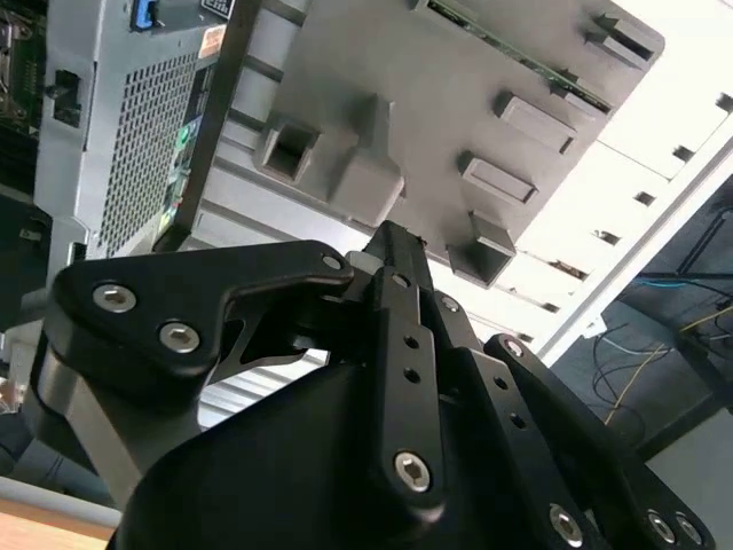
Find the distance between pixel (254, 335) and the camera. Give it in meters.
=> 0.109 m
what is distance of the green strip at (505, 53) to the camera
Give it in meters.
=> 0.295 m
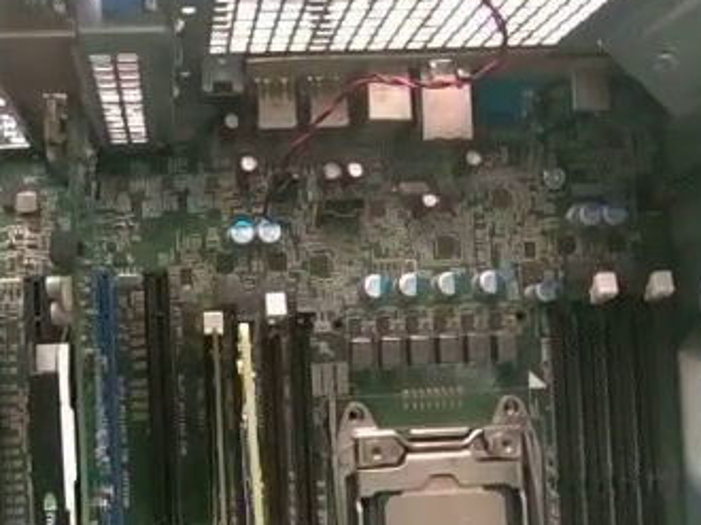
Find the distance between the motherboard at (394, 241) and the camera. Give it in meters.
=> 0.309 m
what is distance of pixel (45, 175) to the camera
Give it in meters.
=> 0.286 m
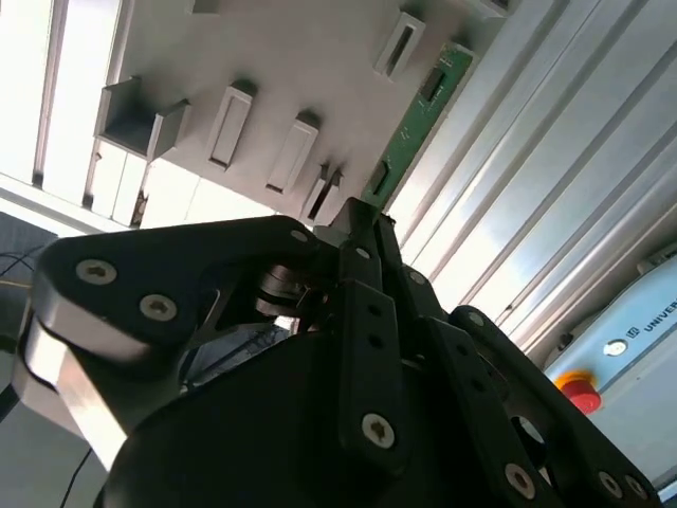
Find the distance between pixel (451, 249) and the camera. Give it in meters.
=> 0.339 m
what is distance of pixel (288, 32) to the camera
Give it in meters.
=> 0.259 m
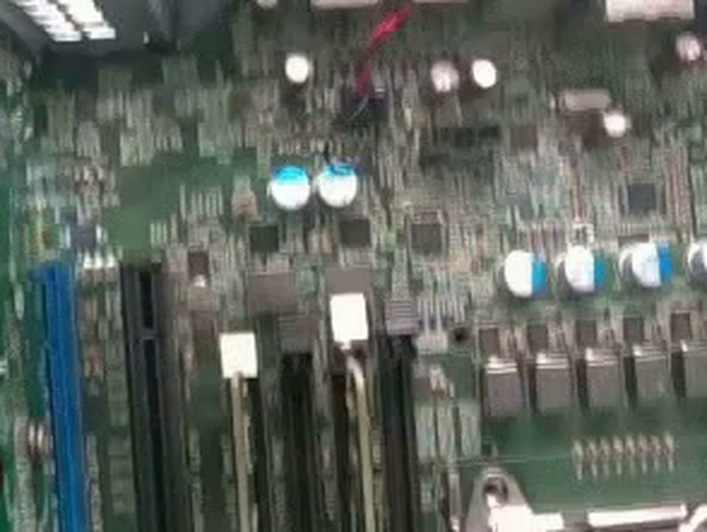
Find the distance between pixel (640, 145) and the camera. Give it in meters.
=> 0.203 m
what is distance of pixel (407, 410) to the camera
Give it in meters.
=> 0.198 m
